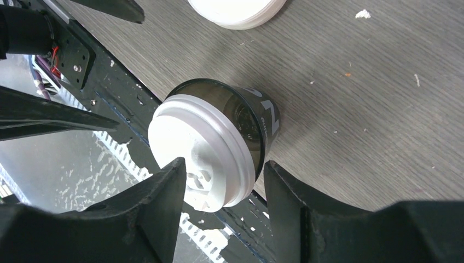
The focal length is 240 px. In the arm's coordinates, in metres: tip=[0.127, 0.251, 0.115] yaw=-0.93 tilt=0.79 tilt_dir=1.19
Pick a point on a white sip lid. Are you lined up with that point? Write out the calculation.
White sip lid: pixel (193, 133)
Spot straight below the gripper: (224, 163)
Offset right in the picture ≈ -0.016 m
Offset up in the picture ≈ 0.019 m
Picture right, in the arm's axes = (cos(yaw), sin(yaw)) = (cos(-0.93), sin(-0.93)) = (0.598, -0.802)
Picture up, in the arm's axes = (-sin(yaw), cos(yaw)) = (0.802, 0.598)
Move = offset right × picture right + offset up × picture up = -0.016 × (0.598, -0.802) + 0.019 × (0.802, 0.598) = (0.006, 0.024) m
Goal = tip + move = (0.127, 0.251) + (0.006, 0.024) = (0.133, 0.275) m
Distance to move = √(0.006² + 0.024²) = 0.025 m
Lined up (within 0.02 m)? 0.025 ≥ 0.02, so no
